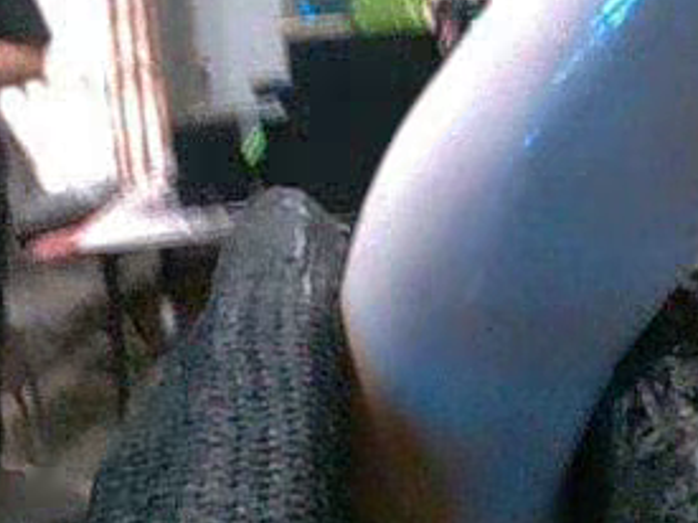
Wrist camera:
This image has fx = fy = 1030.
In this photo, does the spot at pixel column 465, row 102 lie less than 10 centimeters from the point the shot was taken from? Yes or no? Yes
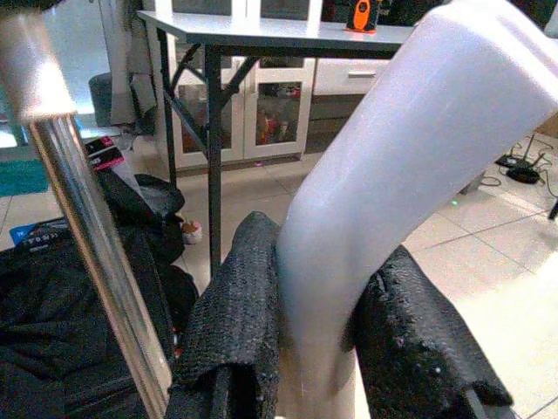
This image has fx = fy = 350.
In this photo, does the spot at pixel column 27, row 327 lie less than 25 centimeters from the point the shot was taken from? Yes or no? No
